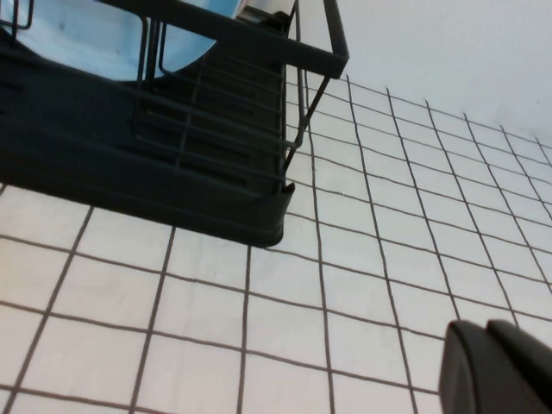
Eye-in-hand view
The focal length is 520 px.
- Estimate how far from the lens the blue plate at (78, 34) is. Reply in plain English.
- 37.7 centimeters or so.
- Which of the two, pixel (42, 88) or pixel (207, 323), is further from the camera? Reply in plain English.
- Pixel (42, 88) is further away.
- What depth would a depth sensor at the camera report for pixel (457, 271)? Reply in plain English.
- Pixel (457, 271) sits about 36.1 centimeters away.
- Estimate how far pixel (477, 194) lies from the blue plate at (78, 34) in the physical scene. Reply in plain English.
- It comes to 34.1 centimeters.
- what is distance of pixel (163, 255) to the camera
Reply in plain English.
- Looks like 28.0 centimeters.
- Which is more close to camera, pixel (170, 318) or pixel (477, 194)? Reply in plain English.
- Pixel (170, 318) is nearer.
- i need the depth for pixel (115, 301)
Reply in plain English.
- The camera is 25.0 centimeters from pixel (115, 301).
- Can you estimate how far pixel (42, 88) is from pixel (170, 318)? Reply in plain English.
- Somewhere around 18.0 centimeters.
